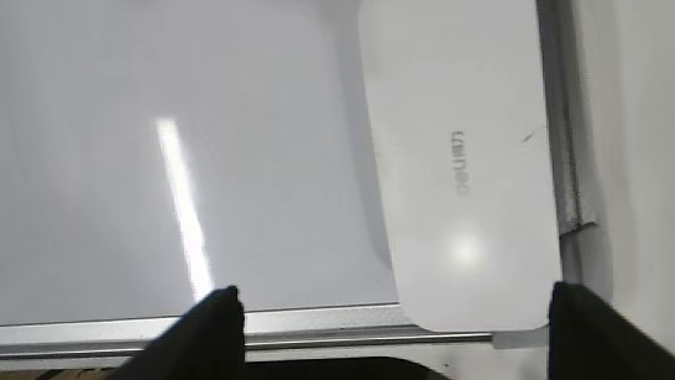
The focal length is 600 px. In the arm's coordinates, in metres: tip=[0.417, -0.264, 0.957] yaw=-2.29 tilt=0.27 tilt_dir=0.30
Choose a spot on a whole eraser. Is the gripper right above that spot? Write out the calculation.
Whole eraser: at (458, 146)
Spot straight below the gripper: (452, 192)
Offset right in the picture ≈ 0.001 m
Offset up in the picture ≈ 0.016 m
Picture right, in the arm's axes = (cos(yaw), sin(yaw)) = (cos(-2.29), sin(-2.29)) = (-0.659, -0.752)
Picture up, in the arm's axes = (-sin(yaw), cos(yaw)) = (0.752, -0.659)
Move = offset right × picture right + offset up × picture up = 0.001 × (-0.659, -0.752) + 0.016 × (0.752, -0.659) = (0.011, -0.011) m
New position = tip + move = (0.417, -0.264) + (0.011, -0.011) = (0.428, -0.275) m
Length of the move = √(0.011² + (-0.011)²) = 0.016 m
Lined up (within 0.02 m)? 0.016 < 0.02, so yes
